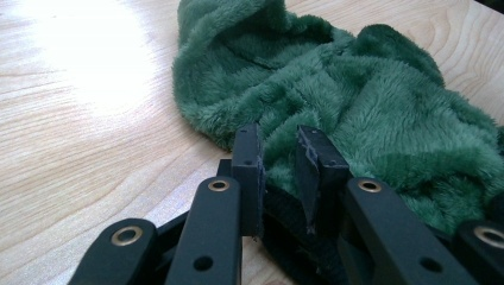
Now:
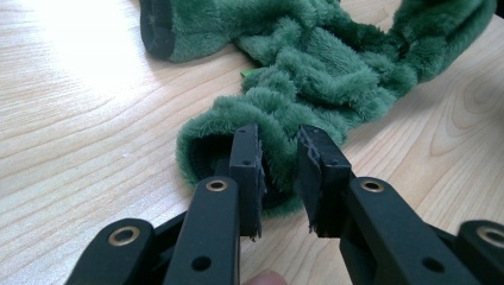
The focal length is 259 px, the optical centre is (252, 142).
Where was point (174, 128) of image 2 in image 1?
hidden
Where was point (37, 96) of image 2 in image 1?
[35, 188]
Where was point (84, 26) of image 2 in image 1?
[89, 87]
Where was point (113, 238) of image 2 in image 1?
on the gripper
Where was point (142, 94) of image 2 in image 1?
[155, 171]
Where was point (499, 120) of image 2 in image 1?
out of view
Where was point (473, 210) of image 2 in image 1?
out of view
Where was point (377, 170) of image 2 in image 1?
hidden
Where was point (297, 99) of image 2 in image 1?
hidden
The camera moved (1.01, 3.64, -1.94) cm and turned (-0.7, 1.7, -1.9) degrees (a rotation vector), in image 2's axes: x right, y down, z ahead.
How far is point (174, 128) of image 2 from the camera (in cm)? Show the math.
Same point in image 1: hidden, so can't triangulate
Estimated depth ≈ 13.0 cm
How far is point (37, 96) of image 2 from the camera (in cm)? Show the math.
Same point in image 1: (35, 188)
Lens distortion: small
With the camera's turn undone = (35, 188) rotated by (0.7, -1.7, 1.9) degrees = (21, 178)
Shift in y = 178 - 96 = 82 px
Pixels from centre = 178 - 142 = 36 px
Depth = (focal length · move down - pixels from centre · move ahead) / shift = (259 · 3.64 - 36 · (-1.94)) / 82 = (942.76 - (-69.84)) / 82 = 1012.6 / 82 = 12.3 cm
